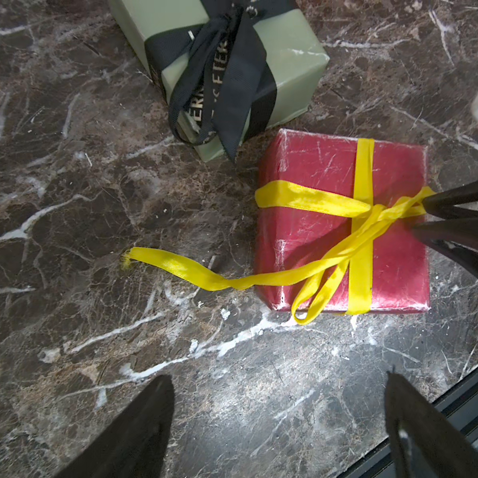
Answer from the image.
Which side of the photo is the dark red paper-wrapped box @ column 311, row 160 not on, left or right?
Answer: left
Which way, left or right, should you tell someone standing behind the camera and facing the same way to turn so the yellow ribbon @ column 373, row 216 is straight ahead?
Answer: right
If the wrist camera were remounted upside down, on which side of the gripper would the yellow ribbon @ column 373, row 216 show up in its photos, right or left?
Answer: left
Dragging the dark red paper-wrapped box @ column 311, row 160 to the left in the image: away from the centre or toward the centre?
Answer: toward the centre
